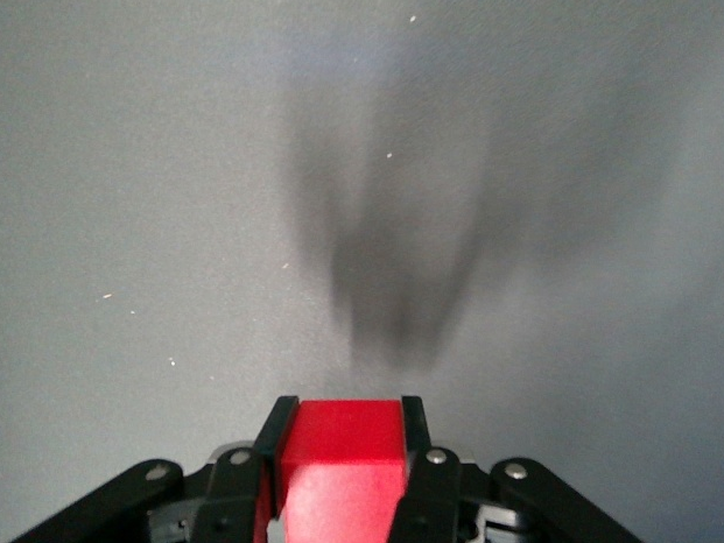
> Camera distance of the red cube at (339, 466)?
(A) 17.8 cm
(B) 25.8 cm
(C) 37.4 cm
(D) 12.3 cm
(D)
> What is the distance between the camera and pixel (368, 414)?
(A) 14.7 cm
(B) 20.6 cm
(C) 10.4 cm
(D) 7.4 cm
(A)
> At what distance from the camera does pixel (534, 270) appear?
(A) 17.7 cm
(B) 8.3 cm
(A)
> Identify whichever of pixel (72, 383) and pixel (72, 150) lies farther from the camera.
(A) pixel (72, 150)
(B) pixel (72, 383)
(B)
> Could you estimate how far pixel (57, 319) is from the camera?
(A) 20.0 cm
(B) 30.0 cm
(A)
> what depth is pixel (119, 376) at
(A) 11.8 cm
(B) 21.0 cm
(B)
